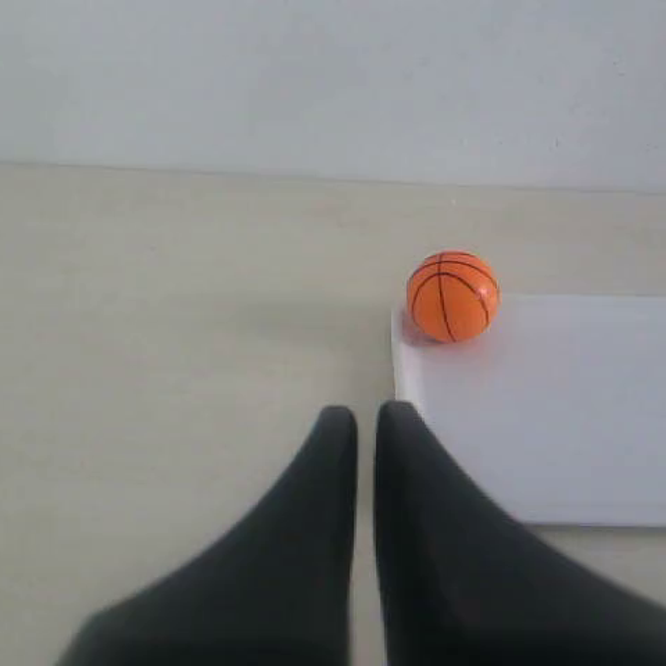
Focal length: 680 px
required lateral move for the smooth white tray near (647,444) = right
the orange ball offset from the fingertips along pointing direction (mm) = 294
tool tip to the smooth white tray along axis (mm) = 229
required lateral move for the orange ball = right
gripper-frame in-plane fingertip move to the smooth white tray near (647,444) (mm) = 154 right, then 136 down
